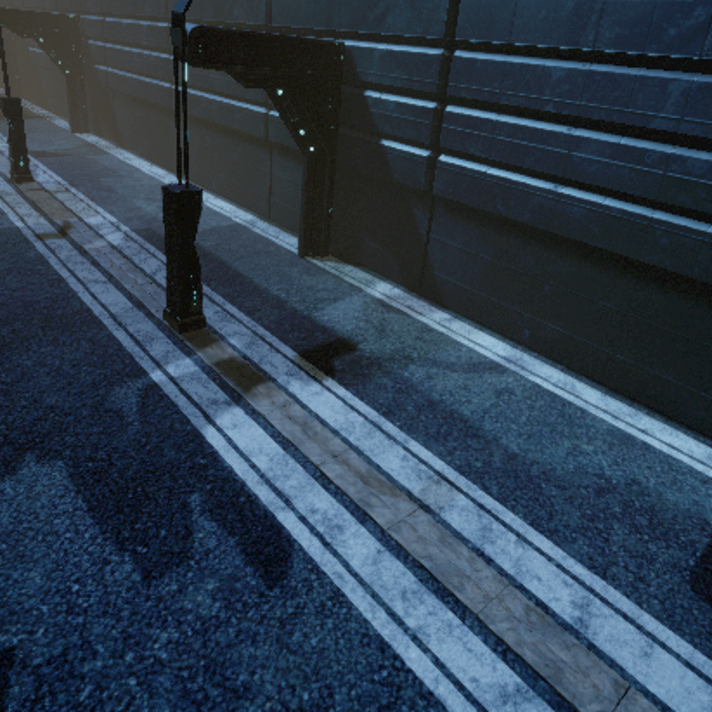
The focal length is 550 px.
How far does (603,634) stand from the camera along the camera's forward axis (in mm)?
5566

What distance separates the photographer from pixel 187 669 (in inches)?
197

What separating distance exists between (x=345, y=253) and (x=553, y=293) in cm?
567

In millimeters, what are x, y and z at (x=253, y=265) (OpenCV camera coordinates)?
(-2342, -2134, 12703)

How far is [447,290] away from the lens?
11.4 meters

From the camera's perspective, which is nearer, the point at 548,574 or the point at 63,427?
the point at 548,574

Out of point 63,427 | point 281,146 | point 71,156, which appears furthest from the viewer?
point 71,156

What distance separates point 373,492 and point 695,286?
544cm

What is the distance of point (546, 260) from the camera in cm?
945

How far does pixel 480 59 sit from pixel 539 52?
1.04 m

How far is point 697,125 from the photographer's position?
22.7ft

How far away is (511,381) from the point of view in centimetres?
930

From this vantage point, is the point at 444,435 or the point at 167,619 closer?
the point at 167,619

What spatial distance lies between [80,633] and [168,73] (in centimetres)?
1771

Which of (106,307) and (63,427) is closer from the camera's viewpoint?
(63,427)

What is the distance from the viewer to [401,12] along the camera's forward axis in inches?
390

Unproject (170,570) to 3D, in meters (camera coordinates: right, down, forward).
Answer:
(-1.78, 2.03, 5.77)

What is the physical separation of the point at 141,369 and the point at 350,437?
345cm

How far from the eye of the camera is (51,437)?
723 cm

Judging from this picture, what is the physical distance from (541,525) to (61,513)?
17.3 ft

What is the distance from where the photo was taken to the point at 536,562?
244 inches

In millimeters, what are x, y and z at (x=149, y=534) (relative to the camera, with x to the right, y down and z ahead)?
(-2118, 1793, 6106)

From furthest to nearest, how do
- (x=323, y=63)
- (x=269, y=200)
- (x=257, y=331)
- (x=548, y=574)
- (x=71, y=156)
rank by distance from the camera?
(x=71, y=156) → (x=269, y=200) → (x=323, y=63) → (x=257, y=331) → (x=548, y=574)
